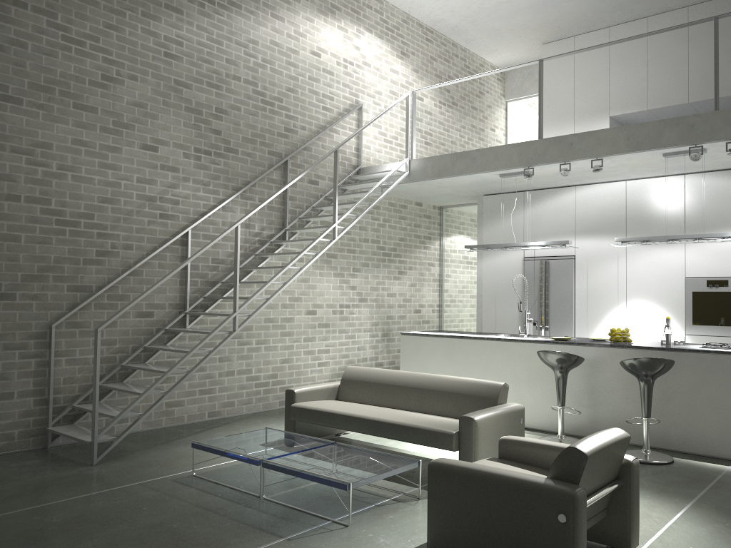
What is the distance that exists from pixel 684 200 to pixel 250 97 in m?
5.47

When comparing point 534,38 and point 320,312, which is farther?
point 534,38

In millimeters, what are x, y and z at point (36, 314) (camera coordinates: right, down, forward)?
(-2996, 367, 5757)

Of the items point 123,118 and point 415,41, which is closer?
point 123,118

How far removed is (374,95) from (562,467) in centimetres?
742

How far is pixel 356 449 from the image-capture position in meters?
4.83

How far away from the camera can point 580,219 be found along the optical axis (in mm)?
8592

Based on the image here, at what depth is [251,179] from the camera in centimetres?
769

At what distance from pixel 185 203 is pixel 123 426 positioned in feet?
8.01

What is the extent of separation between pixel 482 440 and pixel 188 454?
261cm

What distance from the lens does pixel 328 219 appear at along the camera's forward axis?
817 centimetres

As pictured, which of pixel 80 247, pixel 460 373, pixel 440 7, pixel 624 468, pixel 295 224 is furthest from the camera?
pixel 440 7

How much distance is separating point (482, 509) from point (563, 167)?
17.3ft

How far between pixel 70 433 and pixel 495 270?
20.0 ft

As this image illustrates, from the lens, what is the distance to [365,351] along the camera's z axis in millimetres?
9283

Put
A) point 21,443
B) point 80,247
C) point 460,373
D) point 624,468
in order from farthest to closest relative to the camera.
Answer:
point 460,373
point 80,247
point 21,443
point 624,468

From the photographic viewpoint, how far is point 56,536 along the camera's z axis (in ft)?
12.1

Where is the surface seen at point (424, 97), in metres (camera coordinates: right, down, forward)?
(0.98, -2.94, 10.52)

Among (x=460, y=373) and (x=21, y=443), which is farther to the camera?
(x=460, y=373)

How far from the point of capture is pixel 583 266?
336 inches

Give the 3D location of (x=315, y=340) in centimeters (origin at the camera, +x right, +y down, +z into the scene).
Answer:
(-67, 89, 850)

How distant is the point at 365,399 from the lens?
6164 millimetres

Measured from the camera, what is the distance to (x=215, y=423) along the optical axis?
701 centimetres
